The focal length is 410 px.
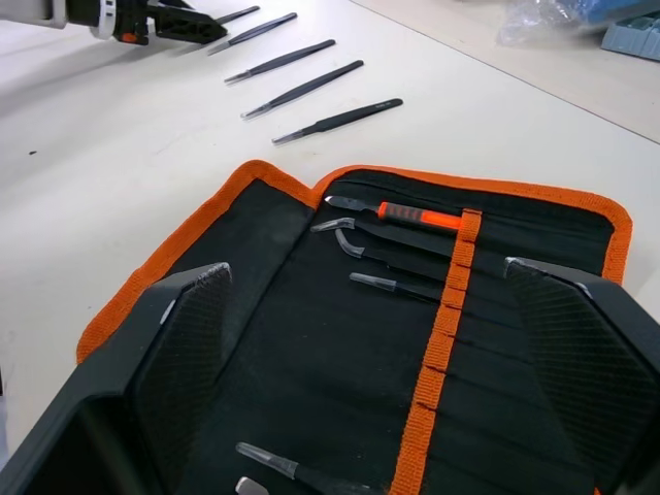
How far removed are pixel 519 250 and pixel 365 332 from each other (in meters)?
0.084

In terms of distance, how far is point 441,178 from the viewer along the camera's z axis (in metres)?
0.226

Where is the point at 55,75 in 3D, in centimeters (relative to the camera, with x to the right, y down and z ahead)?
(-25.2, -15.5, 37.2)

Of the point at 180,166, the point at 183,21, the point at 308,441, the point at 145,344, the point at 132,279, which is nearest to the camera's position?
the point at 145,344

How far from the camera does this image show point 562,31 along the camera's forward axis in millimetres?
336

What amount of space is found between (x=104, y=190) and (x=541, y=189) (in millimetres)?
252

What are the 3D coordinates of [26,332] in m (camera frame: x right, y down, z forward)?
(-0.145, 0.041, 0.194)

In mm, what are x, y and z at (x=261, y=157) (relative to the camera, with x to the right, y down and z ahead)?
(-45, -56, 262)

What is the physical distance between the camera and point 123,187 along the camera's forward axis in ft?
0.837

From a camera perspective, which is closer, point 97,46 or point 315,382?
point 315,382

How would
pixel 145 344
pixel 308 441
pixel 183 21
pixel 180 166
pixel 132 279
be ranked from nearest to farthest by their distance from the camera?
pixel 145 344, pixel 308 441, pixel 132 279, pixel 180 166, pixel 183 21

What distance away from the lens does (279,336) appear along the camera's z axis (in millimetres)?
183

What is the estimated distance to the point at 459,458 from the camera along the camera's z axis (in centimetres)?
14.3

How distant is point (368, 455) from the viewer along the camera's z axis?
0.147 meters

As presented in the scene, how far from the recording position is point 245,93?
0.322m

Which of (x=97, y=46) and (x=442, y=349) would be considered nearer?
(x=442, y=349)

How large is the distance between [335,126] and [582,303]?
229mm

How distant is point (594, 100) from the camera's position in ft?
0.883

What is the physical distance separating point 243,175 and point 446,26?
0.249 meters

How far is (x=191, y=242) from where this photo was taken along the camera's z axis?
218mm

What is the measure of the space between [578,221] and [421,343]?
0.326ft

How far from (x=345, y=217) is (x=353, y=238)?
1.5cm

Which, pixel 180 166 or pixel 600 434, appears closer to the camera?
pixel 600 434
